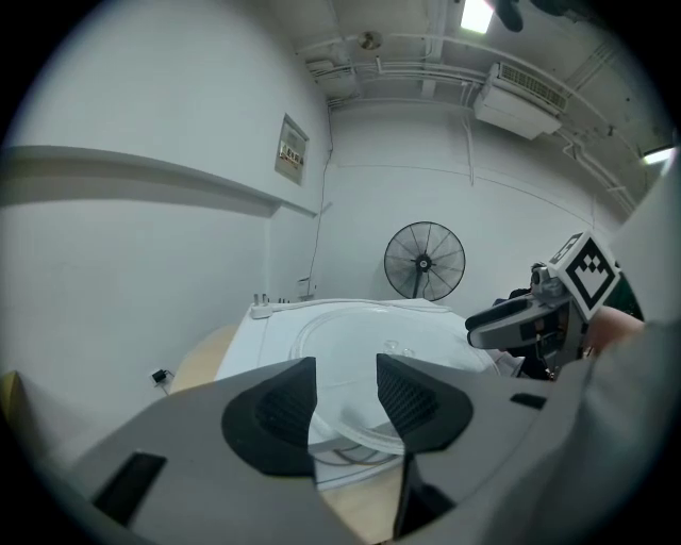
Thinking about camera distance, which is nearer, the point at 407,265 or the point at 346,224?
the point at 407,265

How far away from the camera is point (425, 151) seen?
1.460 meters

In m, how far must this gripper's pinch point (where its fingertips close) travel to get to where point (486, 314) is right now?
0.205

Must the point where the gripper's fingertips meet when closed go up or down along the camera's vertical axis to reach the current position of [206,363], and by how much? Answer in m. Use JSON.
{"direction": "down", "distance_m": 0.234}

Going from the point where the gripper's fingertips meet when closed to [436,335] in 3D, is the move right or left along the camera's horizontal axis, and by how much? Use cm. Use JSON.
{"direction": "right", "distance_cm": 14.9}

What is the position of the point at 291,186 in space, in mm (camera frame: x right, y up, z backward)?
(-480, 777, -1290)

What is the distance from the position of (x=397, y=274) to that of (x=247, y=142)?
163.7 cm

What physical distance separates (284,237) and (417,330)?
1.433 m

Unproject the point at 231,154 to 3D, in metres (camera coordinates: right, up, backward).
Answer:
(-0.651, 0.684, -0.680)

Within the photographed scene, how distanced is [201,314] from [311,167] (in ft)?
5.482

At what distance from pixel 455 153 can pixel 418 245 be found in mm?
1247

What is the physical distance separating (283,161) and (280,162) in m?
0.045

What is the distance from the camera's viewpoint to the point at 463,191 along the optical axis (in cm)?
143.1

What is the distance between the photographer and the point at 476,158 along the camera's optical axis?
129.8 cm

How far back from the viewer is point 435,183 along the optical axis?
1505 mm

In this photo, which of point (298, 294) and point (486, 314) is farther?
point (298, 294)

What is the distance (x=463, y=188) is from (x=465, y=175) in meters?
0.177

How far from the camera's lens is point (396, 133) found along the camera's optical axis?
1.496 metres

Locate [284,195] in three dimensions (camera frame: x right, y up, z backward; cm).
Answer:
(-50.9, 66.5, -123.3)

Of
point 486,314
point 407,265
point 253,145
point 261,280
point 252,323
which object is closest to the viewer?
point 486,314

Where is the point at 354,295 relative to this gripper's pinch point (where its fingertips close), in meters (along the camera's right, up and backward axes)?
(0.115, -0.211, -1.810)

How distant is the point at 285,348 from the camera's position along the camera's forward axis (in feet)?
0.606

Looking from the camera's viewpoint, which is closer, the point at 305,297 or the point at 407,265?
the point at 407,265

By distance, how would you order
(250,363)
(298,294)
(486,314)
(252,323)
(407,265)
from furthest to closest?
(298,294) > (407,265) > (252,323) > (486,314) > (250,363)

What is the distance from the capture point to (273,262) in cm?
139.4

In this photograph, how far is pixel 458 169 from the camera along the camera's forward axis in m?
1.399

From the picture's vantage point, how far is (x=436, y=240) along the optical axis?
4.506ft
